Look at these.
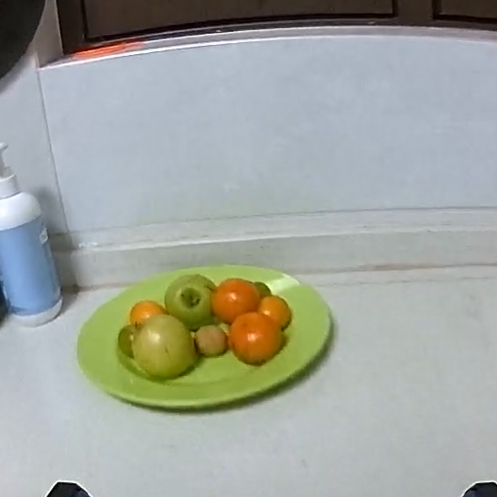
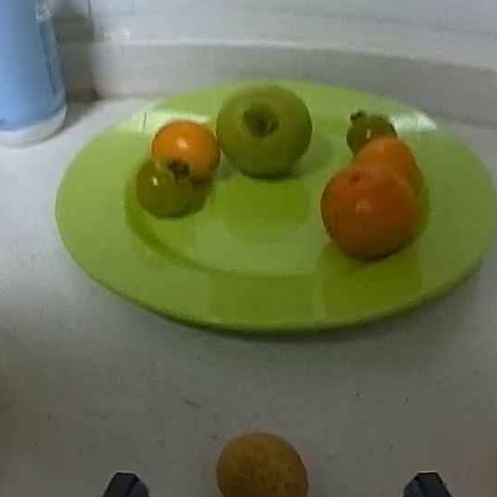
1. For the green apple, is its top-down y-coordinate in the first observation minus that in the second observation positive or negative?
Positive
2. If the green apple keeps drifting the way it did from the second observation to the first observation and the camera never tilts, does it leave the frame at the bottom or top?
Bottom
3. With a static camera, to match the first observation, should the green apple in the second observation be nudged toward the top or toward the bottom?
Toward the bottom
